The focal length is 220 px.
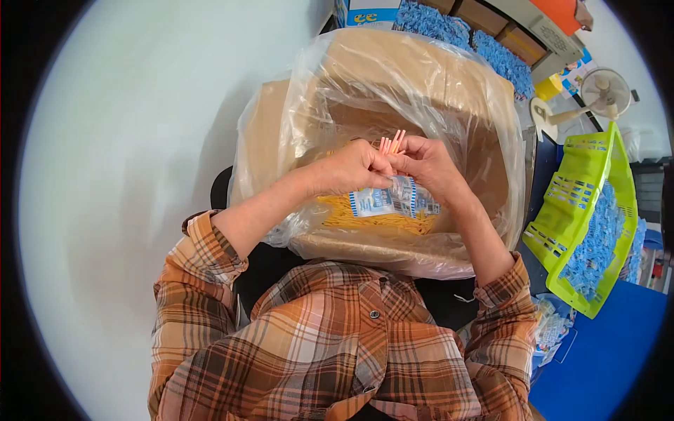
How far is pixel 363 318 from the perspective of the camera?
0.782 ft

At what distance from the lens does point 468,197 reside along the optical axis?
25.2 centimetres

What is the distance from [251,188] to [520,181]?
1.462 ft

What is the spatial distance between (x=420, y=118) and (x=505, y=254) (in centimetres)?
25.6

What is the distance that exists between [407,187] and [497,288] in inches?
7.59

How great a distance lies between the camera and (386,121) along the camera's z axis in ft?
1.485

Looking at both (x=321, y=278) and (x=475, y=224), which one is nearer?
(x=475, y=224)

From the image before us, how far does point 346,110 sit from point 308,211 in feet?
0.664

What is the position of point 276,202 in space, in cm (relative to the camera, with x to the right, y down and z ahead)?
(-8.6, -1.2, 24.0)

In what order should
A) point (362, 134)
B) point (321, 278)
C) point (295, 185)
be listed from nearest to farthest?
point (295, 185) → point (321, 278) → point (362, 134)

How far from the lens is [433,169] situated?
0.866 feet

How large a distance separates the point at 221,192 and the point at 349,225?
0.301 metres

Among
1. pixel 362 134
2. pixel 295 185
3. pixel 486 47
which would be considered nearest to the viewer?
pixel 295 185

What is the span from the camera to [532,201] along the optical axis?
0.361 metres

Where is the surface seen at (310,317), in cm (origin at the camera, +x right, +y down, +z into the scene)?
(-4.4, 11.5, 21.5)

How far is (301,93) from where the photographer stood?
27.7 centimetres

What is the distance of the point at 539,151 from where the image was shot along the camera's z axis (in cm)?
35.1

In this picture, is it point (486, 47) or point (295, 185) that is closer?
point (295, 185)

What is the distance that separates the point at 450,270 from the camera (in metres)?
0.322

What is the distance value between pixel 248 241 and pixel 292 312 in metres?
0.099

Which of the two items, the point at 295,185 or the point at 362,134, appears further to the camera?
the point at 362,134

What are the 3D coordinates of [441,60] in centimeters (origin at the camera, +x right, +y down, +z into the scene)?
(15.8, -26.6, 28.5)

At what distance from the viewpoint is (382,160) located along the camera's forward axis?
0.280 m
